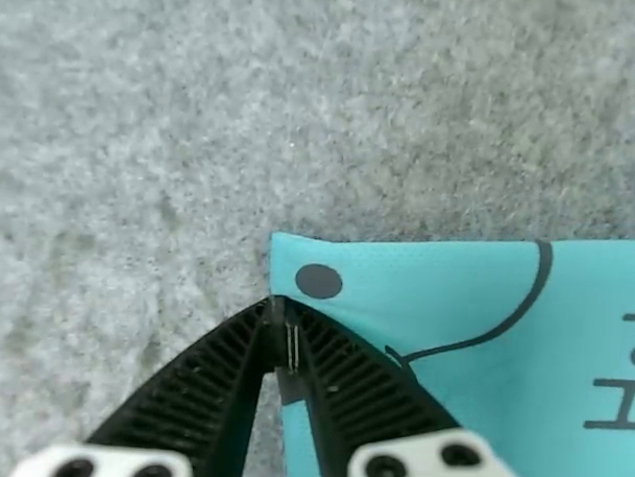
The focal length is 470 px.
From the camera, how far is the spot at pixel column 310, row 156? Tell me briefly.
Approximately 13.6 cm.

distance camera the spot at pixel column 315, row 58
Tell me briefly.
Depth: 13.3 cm.

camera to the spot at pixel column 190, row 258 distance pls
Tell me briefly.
14.0 cm or so.

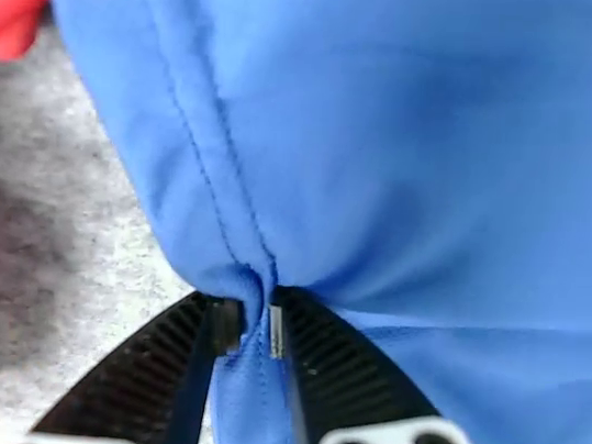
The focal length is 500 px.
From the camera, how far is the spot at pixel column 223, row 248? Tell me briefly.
Approximately 9.6 cm.

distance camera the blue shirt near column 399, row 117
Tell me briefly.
Depth: 8.2 cm.

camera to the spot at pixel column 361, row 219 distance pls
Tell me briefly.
9.5 cm or so.

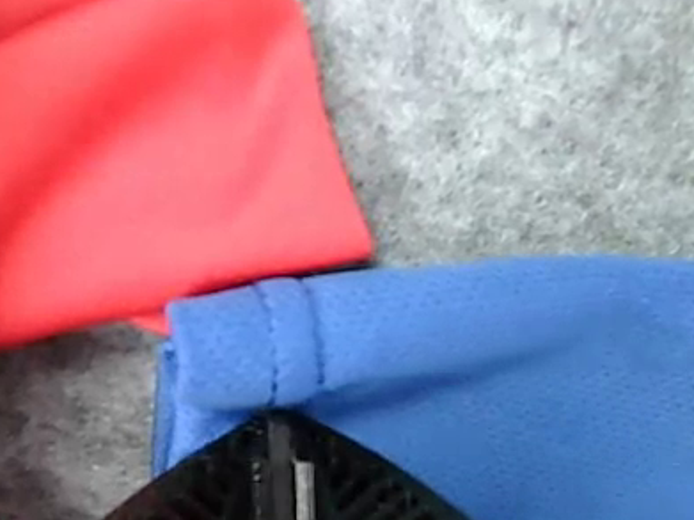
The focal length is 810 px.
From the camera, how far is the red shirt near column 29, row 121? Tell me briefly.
Approximately 8.9 cm.

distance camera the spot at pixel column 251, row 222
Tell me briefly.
Depth: 9.9 cm.

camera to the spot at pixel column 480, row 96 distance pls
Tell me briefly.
11.3 cm or so.

